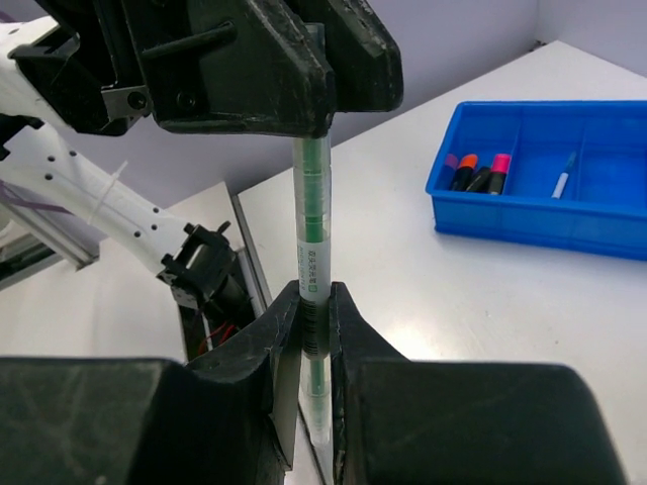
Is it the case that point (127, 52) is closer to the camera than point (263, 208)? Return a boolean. true
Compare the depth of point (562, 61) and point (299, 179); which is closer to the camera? point (299, 179)
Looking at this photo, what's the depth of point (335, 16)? 85 mm
